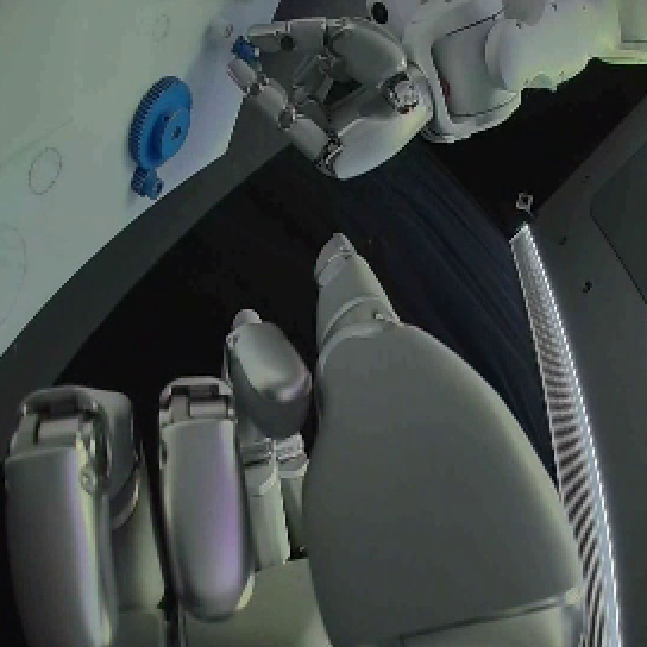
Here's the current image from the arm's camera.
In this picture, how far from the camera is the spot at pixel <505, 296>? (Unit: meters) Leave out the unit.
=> 1.99
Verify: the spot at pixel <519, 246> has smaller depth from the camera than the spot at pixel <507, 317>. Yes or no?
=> No.
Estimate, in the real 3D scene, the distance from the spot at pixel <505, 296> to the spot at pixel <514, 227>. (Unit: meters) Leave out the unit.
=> 1.20
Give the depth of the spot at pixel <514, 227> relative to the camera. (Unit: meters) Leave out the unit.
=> 2.80
